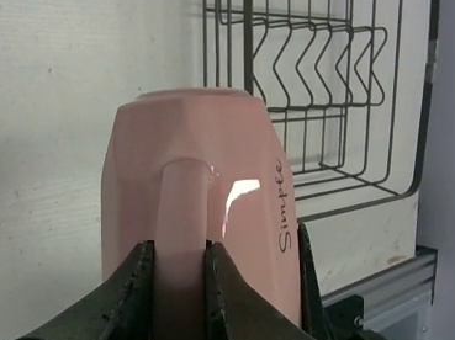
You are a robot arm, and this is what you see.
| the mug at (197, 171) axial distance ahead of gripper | 0.028 meters. |
